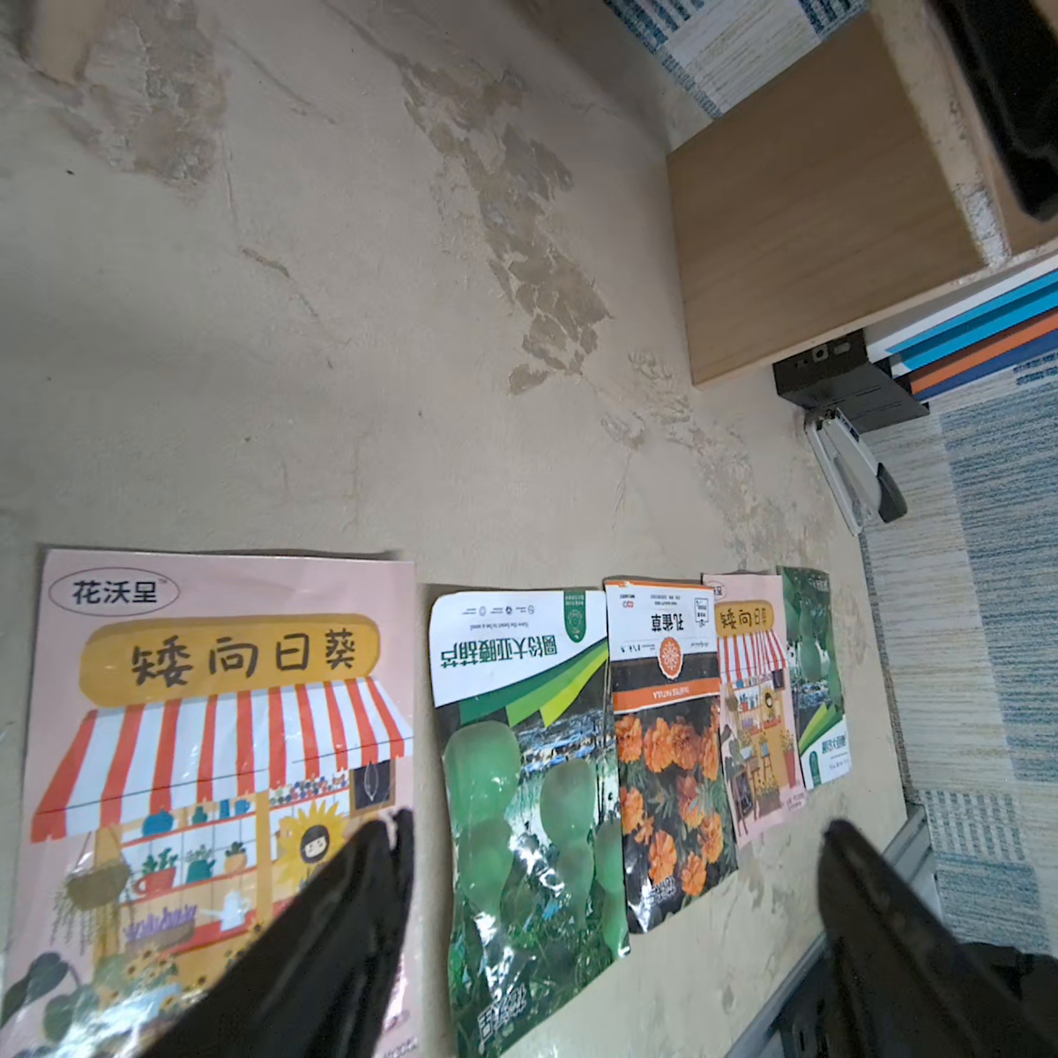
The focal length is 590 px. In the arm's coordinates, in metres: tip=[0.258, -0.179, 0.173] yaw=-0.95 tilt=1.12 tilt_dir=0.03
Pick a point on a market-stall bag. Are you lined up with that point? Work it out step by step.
Market-stall bag: pixel (219, 696)
Spot straight below the gripper: (244, 807)
Gap right in the image ~ -0.013 m
Gap up in the image ~ 0.032 m
Image right, in the arm's axes = (cos(yaw), sin(yaw)) = (cos(-0.95), sin(-0.95)) = (0.582, -0.813)
Image up, in the arm's axes = (-sin(yaw), cos(yaw)) = (0.813, 0.582)
Move = gap right * image right + gap up * image up = -0.013 * (0.582, -0.813) + 0.032 * (0.813, 0.582) = (0.018, 0.029) m
New position = tip + move = (0.258, -0.179) + (0.018, 0.029) = (0.276, -0.150) m
Distance to move = sqrt(0.018**2 + 0.029**2) = 0.034 m
Lined up (within 0.02 m)? 0.034 >= 0.02, so no
